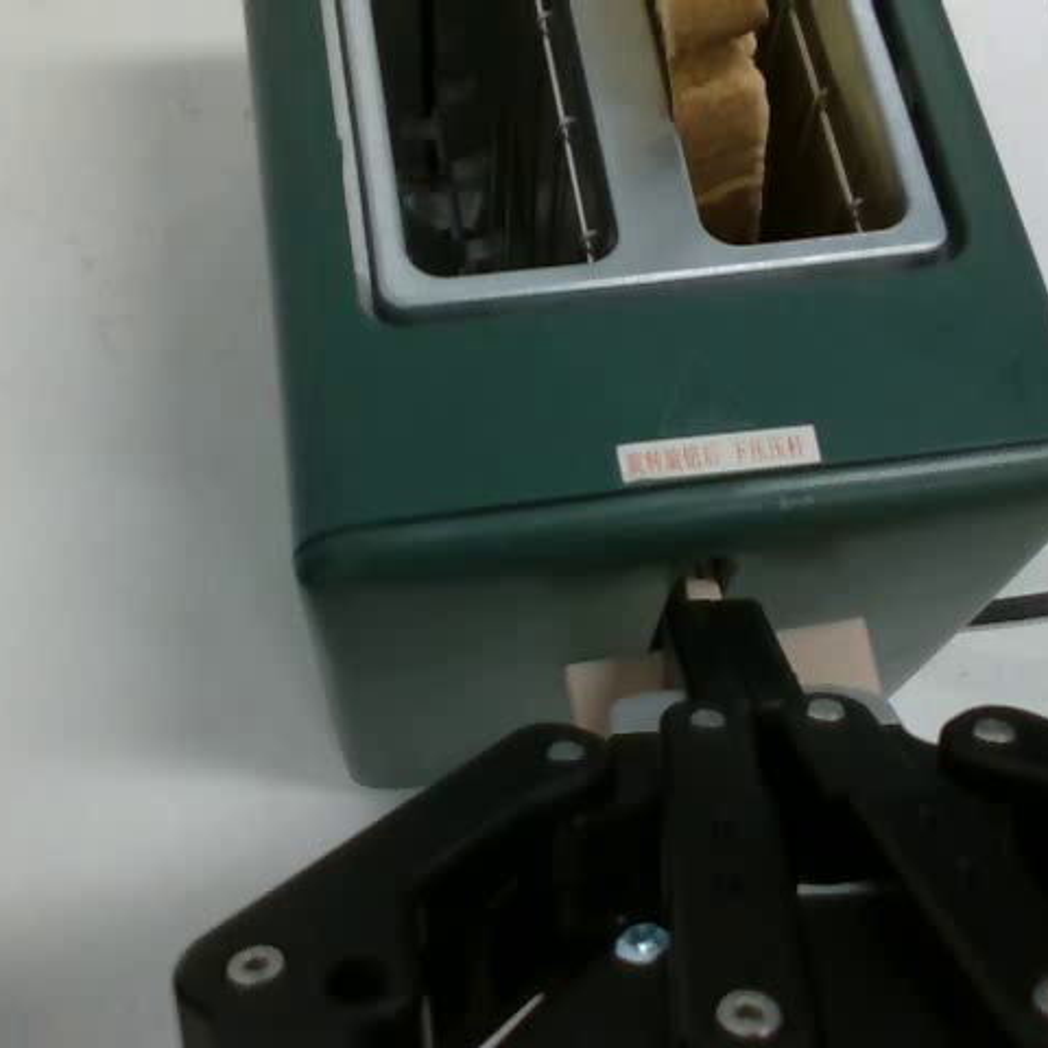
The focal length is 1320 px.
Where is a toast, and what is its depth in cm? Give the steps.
Location: (719, 110)
Edges: (675, 122), (767, 120)
Span in the image = sqrt((767 - 675)^2 + (122 - 120)^2) = 92 px
Physical span ≈ 1.6 cm
Depth = focal length * physical span / span in the image = 1320 * 1.6 / 92 = 23.0 cm
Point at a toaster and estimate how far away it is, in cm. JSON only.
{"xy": [675, 415], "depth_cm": 19.8}
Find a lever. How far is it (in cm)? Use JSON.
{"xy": [704, 588], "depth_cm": 20.3}
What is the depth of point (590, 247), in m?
0.225
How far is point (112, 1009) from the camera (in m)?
0.312
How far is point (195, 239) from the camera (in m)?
0.398
